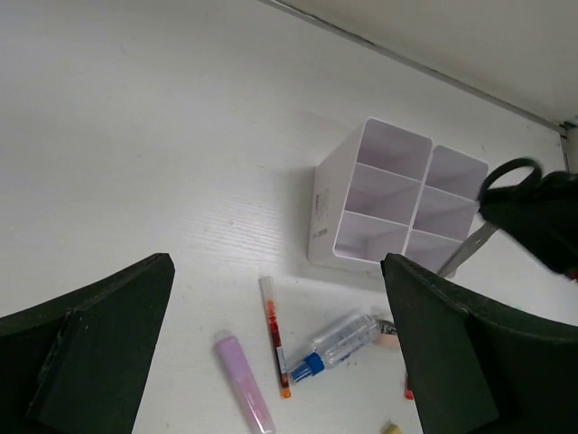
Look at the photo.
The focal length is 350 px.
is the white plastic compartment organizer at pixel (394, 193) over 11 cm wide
Yes.
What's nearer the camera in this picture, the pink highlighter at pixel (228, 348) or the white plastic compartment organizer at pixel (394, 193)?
The pink highlighter.
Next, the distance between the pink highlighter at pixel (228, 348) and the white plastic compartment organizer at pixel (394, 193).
276 mm.
